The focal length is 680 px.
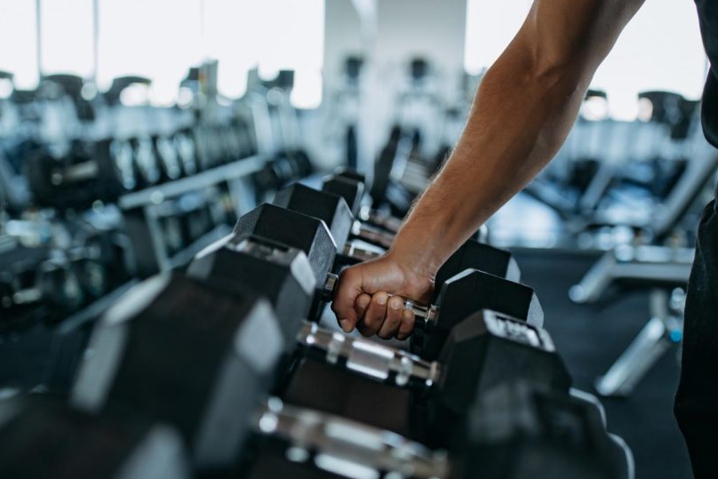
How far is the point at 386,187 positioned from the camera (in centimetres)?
210

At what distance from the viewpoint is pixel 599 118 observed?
749 cm

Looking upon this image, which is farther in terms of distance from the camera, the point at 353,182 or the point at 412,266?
the point at 353,182

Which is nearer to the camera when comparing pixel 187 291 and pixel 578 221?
pixel 187 291

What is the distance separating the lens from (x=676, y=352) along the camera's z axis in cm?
308

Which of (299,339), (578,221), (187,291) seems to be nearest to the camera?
(187,291)

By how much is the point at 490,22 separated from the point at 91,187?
276 inches

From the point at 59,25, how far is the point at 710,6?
7.43 m

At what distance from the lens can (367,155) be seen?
8.29 m

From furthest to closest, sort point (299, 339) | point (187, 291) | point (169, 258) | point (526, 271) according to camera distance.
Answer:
point (526, 271), point (169, 258), point (299, 339), point (187, 291)

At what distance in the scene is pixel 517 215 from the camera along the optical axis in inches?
263

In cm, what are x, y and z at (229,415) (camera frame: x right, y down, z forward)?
(-7, 10, 39)

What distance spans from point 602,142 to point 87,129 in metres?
5.49

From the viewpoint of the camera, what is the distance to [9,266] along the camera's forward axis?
4.24 m

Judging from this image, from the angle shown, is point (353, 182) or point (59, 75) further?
point (59, 75)

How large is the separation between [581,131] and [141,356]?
792 cm

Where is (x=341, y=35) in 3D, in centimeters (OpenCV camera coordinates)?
(-21, -244, 811)

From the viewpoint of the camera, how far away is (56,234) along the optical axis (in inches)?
135

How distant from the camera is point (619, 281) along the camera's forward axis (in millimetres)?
2952

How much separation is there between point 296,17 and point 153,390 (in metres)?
8.10

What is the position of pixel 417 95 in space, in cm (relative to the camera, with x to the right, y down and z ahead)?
(67, -165, 776)

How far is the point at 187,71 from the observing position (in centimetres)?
661

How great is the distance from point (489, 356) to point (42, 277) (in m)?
2.13
